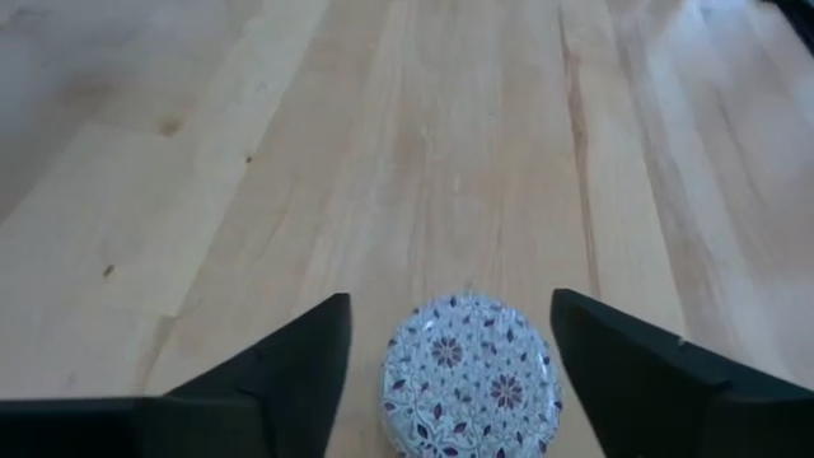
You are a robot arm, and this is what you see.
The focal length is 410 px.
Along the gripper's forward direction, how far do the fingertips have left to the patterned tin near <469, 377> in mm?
15 millimetres
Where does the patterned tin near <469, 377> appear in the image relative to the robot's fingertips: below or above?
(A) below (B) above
A
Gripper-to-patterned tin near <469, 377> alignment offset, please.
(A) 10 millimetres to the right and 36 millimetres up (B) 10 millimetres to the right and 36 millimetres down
B
